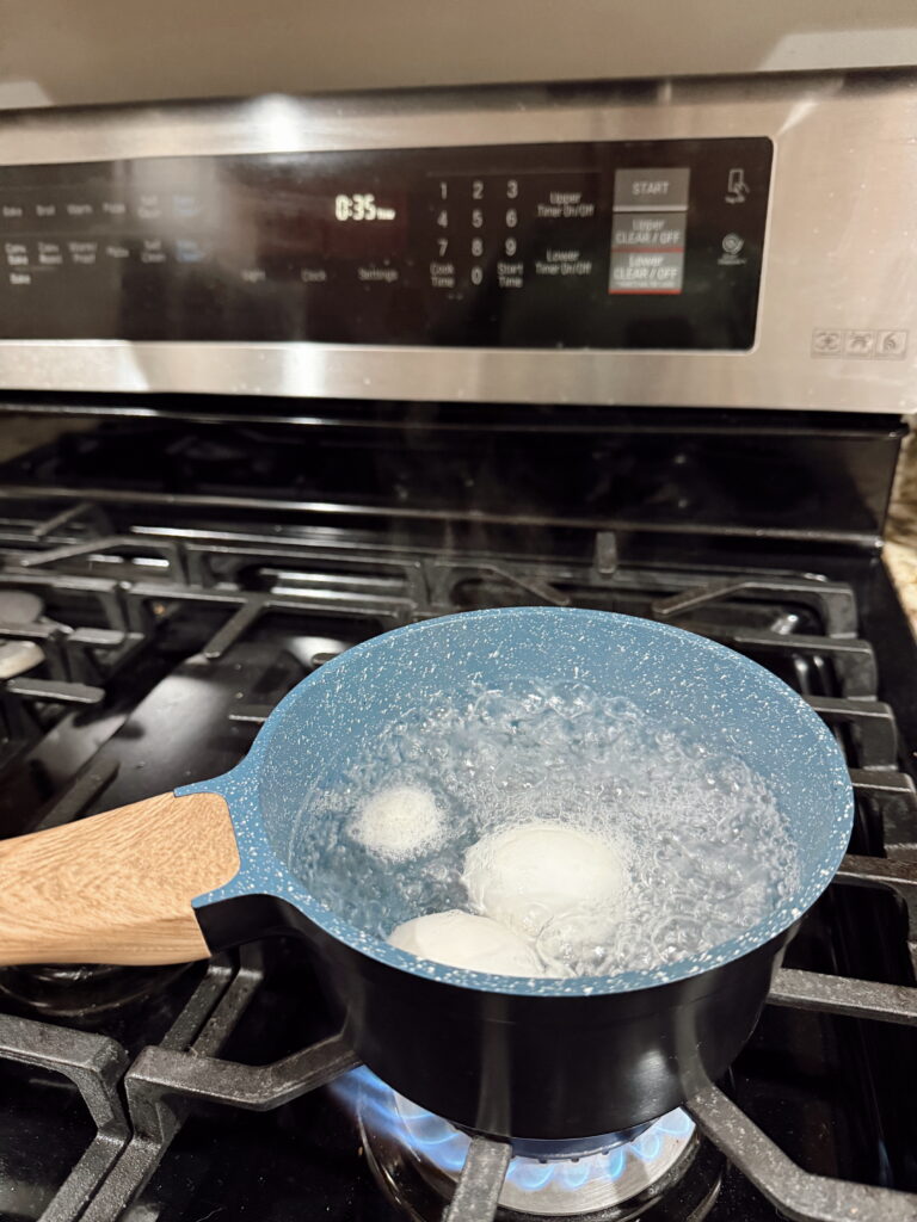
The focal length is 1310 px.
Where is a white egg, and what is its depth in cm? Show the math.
Location: (543, 874)
Endpoints: (462, 878), (625, 870)
Apparent span = sqrt((625 - 462)^2 + (878 - 870)^2) = 163 px
Actual span: about 5.5 cm
Depth = focal length * actual span / apparent span = 1310 * 5.5 / 163 = 44.2 cm
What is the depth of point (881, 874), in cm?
45.2
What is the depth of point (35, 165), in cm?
65.6
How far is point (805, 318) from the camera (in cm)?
61.3
